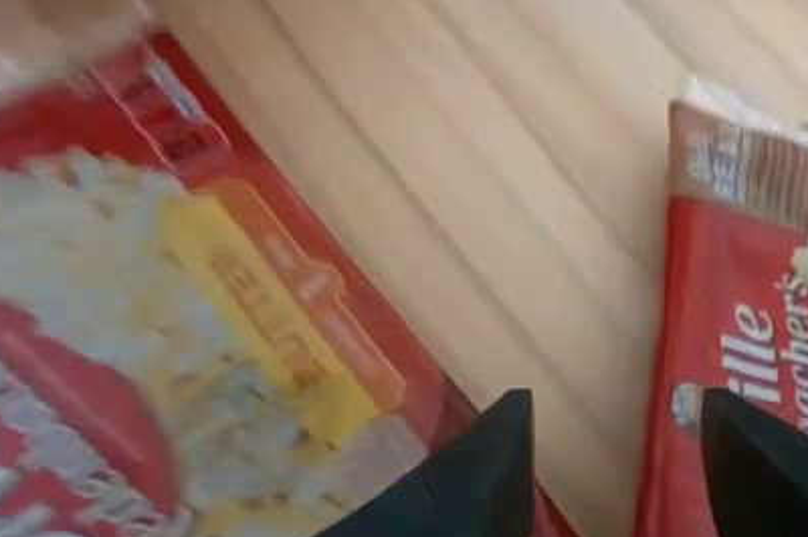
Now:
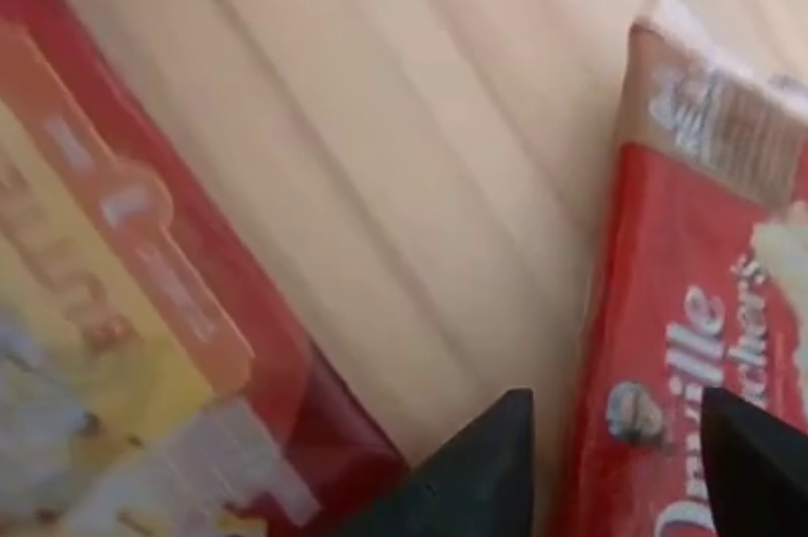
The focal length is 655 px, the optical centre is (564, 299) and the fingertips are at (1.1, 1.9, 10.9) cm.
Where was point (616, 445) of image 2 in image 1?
[683, 436]
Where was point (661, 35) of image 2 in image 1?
[692, 108]
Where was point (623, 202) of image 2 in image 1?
[673, 244]
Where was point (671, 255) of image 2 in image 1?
[719, 281]
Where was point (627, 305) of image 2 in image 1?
[683, 324]
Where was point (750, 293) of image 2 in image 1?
[796, 305]
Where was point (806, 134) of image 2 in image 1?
out of view
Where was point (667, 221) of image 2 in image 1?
[712, 254]
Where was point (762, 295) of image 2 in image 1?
out of view
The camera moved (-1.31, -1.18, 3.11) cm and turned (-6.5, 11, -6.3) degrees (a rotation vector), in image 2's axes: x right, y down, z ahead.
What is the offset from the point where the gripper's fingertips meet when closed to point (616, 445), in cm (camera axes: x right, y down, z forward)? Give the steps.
Match in image 1: (683, 436)
Lens distortion: small
Corrected for the turn = (683, 436) rotated by (6.5, -11, 6.3) degrees = (544, 363)
Parallax in y = 363 − 445 = -82 px
Pixels from centre = 363 − 299 = 64 px
Depth = (focal length × move down − pixels from centre × move ahead) / parallax = (655 × (-1.18) − 64 × 3.11) / (-82) = (-772.9 − 199.04) / (-82) = -971.94 / (-82) = 11.9 cm
Right of the camera = (x − centre x) × depth / focal length = (616 − 564) × 11.9 / 655 = 0.9 cm
Down from the camera = (y − centre y) × depth / focal length = (445 − 299) × 11.9 / 655 = 2.7 cm
From the fingertips = (right, down, depth) − fingertips = (0.9, 2.7, 11.9) − (1.1, 1.9, 10.9) = (-0.2, 0.8, 1.0) cm
Is that point where the fingertips would close? maybe
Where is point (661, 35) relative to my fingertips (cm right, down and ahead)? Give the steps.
Match in image 1: (692, 108)
Lens distortion: small
Corrected for the turn = (692, 108) rotated by (6.5, -11, 6.3) degrees = (592, 38)
Parallax in x = 592 − 661 = -69 px
Pixels from centre = 592 − 564 = 28 px
Depth = (focal length × move right − pixels from centre × move ahead) / parallax = (655 × (-1.31) − 28 × 3.11) / (-69) = (-858.05 − 87.08) / (-69) = -945.13 / (-69) = 13.7 cm
Right of the camera = (x − centre x) × depth / focal length = (661 − 564) × 13.7 / 655 = 2.0 cm
Down from the camera = (y − centre y) × depth / focal length = (35 − 299) × 13.7 / 655 = -5.5 cm
From the fingertips = (right, down, depth) − fingertips = (2.0, -5.5, 13.7) − (1.1, 1.9, 10.9) = (0.9, -7.4, 2.8) cm
Is that point where the fingertips would close? no
